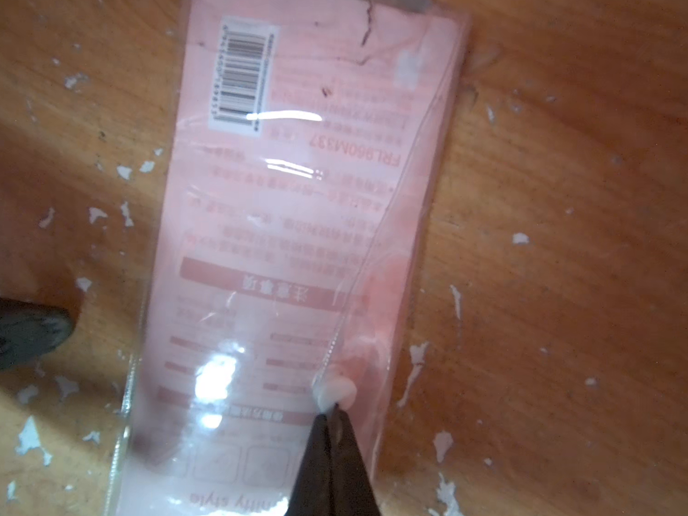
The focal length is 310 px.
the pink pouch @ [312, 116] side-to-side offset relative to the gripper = Left: 0.3 inches
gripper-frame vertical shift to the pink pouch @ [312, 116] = Up: 3.2 inches
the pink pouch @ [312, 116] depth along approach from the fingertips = 1.6 inches
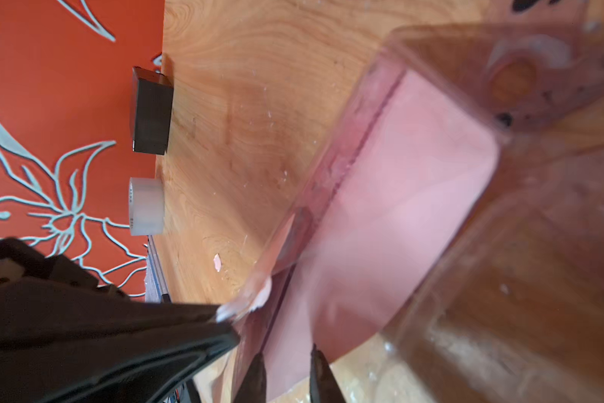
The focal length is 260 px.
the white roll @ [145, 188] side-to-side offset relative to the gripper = Left: 9.6 inches
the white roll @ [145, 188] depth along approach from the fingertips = 13.5 inches
